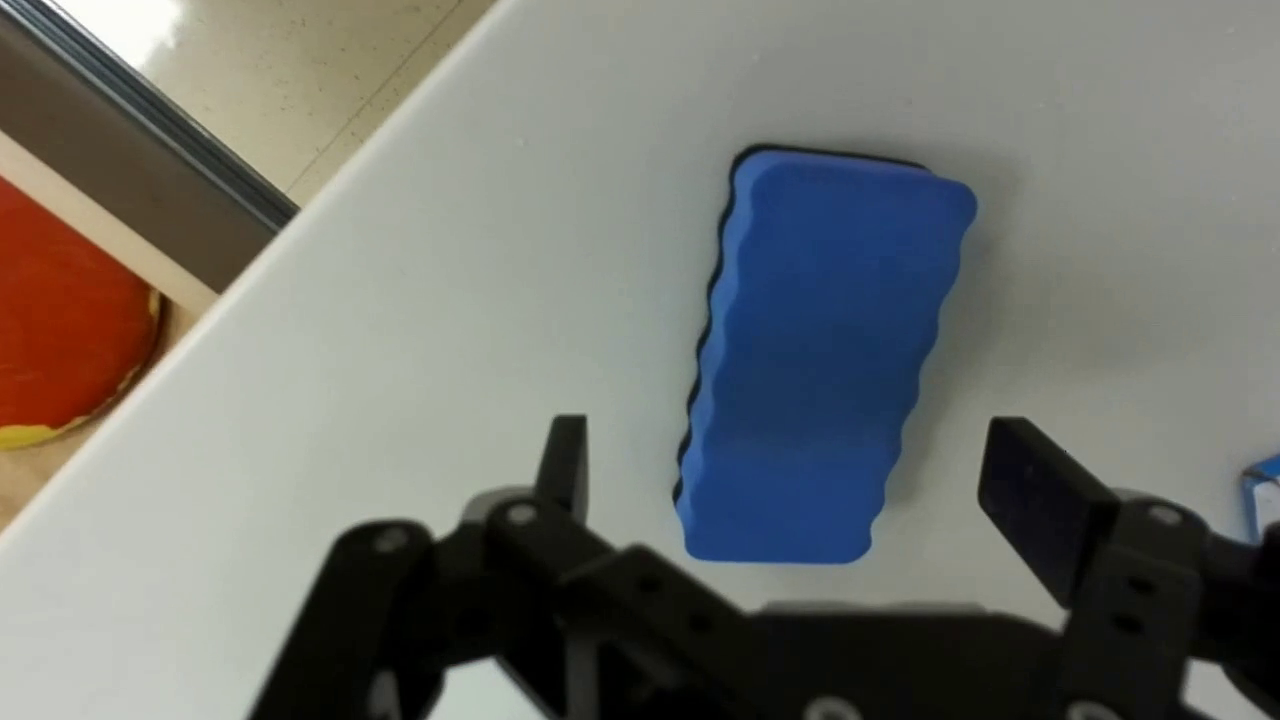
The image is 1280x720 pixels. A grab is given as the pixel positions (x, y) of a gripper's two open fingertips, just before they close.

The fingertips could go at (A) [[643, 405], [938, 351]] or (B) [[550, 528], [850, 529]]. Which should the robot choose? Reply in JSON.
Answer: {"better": "A", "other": "off_balance"}

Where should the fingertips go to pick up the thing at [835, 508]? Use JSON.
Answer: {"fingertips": [[654, 351], [930, 371]]}

